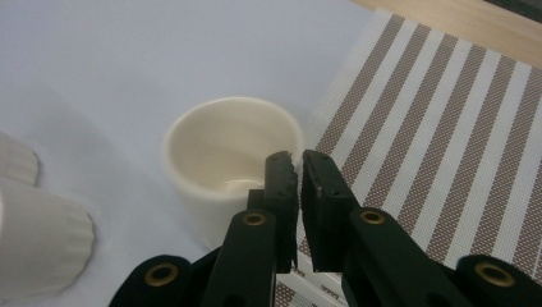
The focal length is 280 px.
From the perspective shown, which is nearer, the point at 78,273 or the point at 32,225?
the point at 32,225

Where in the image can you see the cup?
[219, 159]

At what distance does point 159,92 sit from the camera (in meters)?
0.221

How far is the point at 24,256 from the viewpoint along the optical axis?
0.421ft

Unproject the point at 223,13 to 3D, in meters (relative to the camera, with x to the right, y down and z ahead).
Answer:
(-0.043, -0.127, 0.250)

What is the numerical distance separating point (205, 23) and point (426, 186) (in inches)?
8.73

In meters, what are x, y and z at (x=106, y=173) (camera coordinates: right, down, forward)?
(-0.117, 0.014, 0.197)

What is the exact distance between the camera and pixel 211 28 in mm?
244

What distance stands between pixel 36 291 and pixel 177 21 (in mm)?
222

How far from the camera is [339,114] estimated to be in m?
0.208

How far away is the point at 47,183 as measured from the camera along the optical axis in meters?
0.196

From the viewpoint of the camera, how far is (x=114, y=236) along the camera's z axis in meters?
0.181

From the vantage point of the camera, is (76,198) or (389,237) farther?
(76,198)

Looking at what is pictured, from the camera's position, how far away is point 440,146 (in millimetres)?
195

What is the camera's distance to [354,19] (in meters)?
0.241

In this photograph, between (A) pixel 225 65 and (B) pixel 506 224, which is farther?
(A) pixel 225 65

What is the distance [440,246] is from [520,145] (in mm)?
97

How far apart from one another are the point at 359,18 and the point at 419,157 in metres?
0.133
